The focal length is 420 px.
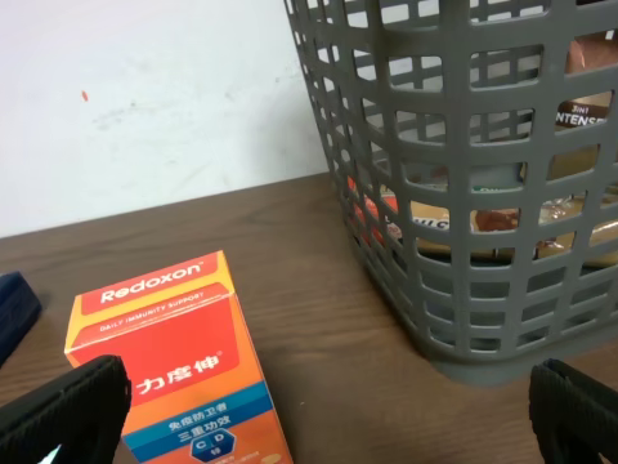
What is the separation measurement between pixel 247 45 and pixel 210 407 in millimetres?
471

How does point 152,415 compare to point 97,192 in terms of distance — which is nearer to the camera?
point 152,415

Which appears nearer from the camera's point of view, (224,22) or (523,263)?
(523,263)

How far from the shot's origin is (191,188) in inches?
24.74

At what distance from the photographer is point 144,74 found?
0.543 metres

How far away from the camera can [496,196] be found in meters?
0.176

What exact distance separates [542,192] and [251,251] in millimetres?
347

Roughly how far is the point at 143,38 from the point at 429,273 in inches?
18.87

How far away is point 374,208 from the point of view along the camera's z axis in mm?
283

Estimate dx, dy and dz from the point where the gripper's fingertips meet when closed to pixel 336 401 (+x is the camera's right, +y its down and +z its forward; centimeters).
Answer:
(1.5, 8.3, 19.2)

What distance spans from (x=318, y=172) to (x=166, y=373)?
1.599 feet

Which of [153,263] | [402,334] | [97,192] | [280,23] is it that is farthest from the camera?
[97,192]

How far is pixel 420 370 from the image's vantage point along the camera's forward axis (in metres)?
0.296

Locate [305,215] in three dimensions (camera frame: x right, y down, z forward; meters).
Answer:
(-0.003, -0.020, 0.529)

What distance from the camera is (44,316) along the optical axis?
0.439 meters

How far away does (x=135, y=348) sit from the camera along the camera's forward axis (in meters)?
0.172

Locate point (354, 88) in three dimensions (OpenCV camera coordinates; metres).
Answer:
(0.024, -0.074, 0.215)

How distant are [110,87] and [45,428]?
0.564m

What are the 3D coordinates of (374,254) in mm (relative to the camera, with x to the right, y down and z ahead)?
(49, 17, 315)

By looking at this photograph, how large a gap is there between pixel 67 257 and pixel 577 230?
55.8 cm

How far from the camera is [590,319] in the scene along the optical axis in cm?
27.1

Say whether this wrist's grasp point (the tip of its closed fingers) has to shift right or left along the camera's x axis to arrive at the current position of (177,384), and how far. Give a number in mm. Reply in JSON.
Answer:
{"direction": "left", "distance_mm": 62}

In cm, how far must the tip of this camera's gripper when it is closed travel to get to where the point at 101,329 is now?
11.5

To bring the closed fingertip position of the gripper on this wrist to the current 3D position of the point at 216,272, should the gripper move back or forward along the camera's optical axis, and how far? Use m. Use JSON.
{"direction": "forward", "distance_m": 0.095}

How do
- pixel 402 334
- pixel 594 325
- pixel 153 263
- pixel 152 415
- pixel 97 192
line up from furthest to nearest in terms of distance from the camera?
pixel 97 192
pixel 153 263
pixel 402 334
pixel 594 325
pixel 152 415

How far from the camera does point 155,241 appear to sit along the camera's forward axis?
0.539 metres

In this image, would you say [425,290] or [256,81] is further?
[256,81]
